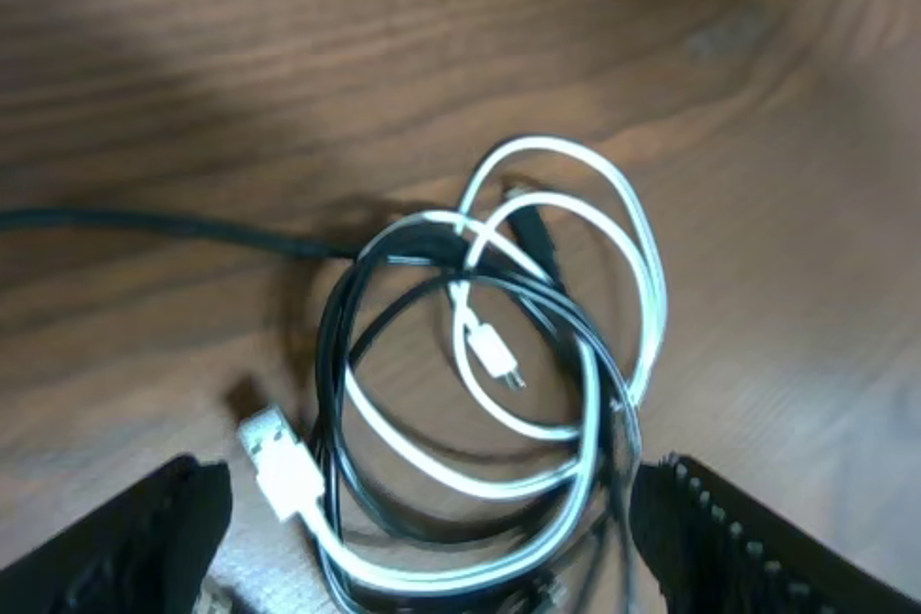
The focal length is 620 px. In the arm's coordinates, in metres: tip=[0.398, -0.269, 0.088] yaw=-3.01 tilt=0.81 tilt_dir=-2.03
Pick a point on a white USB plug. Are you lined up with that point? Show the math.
White USB plug: pixel (276, 448)
Where the gripper would land, going straight down: (285, 451)
Error right in the image ≈ -0.002 m
Error up in the image ≈ 0.000 m
Image right, in the arm's axes = (cos(yaw), sin(yaw)) = (cos(-3.01), sin(-3.01)) = (-0.991, -0.131)
Image up, in the arm's axes = (-sin(yaw), cos(yaw)) = (0.131, -0.991)
Move = error right × image right + error up × image up = -0.002 × (-0.991, -0.131) + 0.000 × (0.131, -0.991) = (0.002, 0.000) m
Goal = tip + move = (0.398, -0.269) + (0.002, 0.000) = (0.400, -0.269) m
Distance to move = √(0.002² + 0.000²) = 0.002 m
Lined up (within 0.02 m)? 0.002 < 0.02, so yes
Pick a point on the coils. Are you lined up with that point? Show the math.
Coils: pixel (470, 388)
Where the gripper would land, going straight down: (285, 451)
Error right in the image ≈ 0.067 m
Error up in the image ≈ 0.017 m
Image right, in the arm's axes = (cos(yaw), sin(yaw)) = (cos(-3.01), sin(-3.01)) = (-0.991, -0.131)
Image up, in the arm's axes = (-sin(yaw), cos(yaw)) = (0.131, -0.991)
Move = error right × image right + error up × image up = 0.067 × (-0.991, -0.131) + 0.017 × (0.131, -0.991) = (-0.064, -0.026) m
Goal = tip + move = (0.398, -0.269) + (-0.064, -0.026) = (0.334, -0.295) m
Distance to move = √((-0.064)² + (-0.026)²) = 0.069 m
Lined up (within 0.02 m)? 0.069 ≥ 0.02, so no
